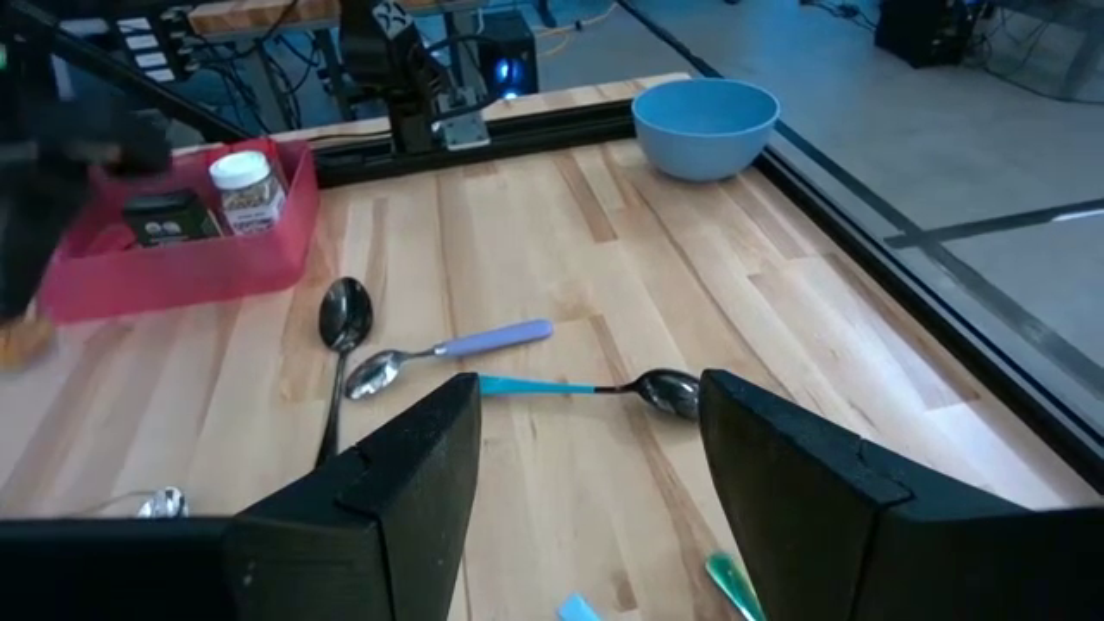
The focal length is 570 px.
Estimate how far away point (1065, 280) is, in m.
1.698
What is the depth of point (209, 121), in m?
0.580
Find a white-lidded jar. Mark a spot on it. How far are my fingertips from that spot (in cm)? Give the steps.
Where the fingertips would meet: pixel (603, 403), depth ≈ 10.9 cm
White-lidded jar: pixel (247, 192), depth ≈ 47.2 cm
Ahead = object depth - fingertip depth = 47.2 - 10.9 = 36.3 cm
Right of the fingertips ≈ -26.4 cm
Down from the fingertips ≈ -11.5 cm
Total distance = √(ahead² + right² + down²) = √(36.3² + (-26.4)² + (-11.5)²) = 46.3 cm
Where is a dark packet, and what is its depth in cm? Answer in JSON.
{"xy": [164, 221], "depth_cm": 48.5}
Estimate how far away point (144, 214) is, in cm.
48.0
